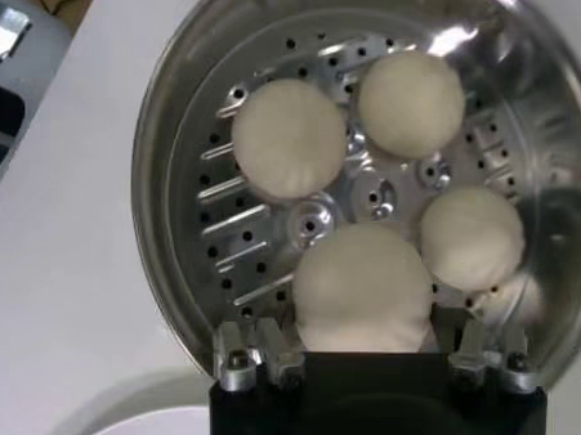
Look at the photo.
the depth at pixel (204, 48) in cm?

24.9 cm

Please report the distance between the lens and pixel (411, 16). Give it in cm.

30.1 cm

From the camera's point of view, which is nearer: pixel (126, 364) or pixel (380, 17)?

pixel (380, 17)

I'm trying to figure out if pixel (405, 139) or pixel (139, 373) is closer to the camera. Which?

pixel (405, 139)

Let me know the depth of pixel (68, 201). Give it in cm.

41.8 cm

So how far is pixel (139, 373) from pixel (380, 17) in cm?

37.5 cm

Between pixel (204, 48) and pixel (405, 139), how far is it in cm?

13.8 cm

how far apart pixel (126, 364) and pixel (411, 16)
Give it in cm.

38.8 cm

